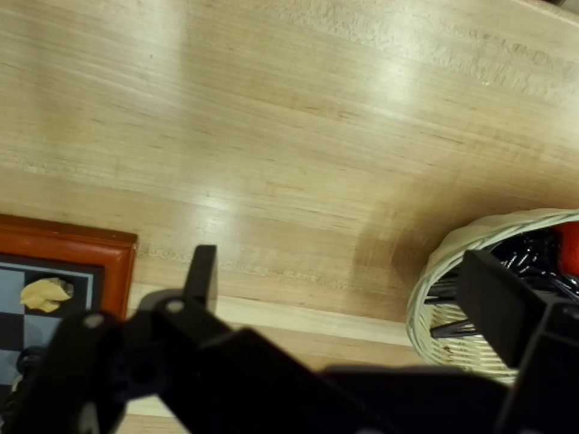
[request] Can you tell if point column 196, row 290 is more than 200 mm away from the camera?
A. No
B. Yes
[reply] A
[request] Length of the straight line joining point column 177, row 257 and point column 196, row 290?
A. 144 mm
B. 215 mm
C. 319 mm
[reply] B
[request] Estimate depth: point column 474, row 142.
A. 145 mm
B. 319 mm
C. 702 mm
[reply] B
